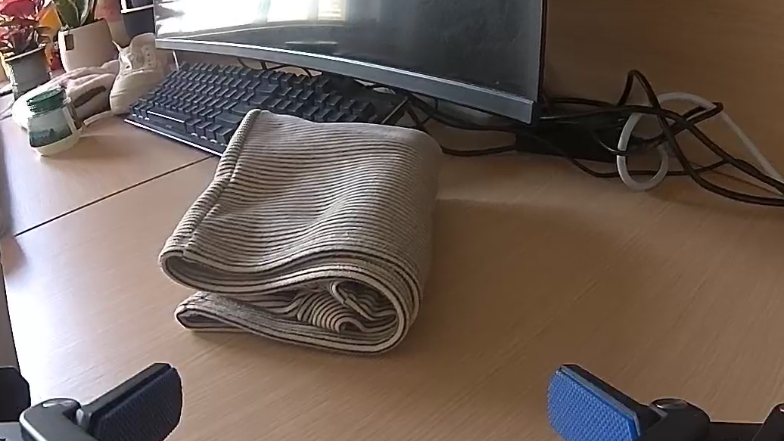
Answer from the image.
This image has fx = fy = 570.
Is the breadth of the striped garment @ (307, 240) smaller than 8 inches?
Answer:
yes
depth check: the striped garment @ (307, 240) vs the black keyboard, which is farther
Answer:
the black keyboard
